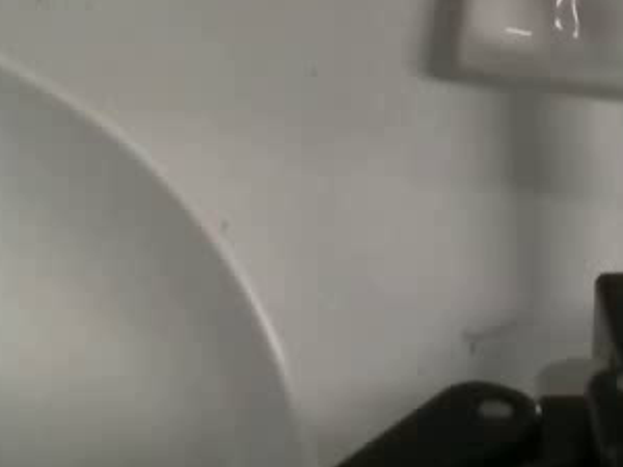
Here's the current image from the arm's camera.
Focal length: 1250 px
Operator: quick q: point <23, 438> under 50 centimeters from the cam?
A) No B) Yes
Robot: B) Yes
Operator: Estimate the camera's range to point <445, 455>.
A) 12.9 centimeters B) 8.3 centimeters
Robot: A) 12.9 centimeters
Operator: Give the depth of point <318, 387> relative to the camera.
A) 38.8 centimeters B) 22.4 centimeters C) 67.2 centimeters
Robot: B) 22.4 centimeters
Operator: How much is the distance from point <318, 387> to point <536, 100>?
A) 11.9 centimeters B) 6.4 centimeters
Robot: B) 6.4 centimeters
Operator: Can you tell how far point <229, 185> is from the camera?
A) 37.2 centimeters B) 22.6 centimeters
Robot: B) 22.6 centimeters
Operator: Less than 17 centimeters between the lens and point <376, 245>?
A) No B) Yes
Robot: A) No
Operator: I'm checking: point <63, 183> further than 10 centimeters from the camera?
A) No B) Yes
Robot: B) Yes
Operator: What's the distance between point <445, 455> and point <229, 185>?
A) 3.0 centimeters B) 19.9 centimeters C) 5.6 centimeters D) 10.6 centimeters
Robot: D) 10.6 centimeters
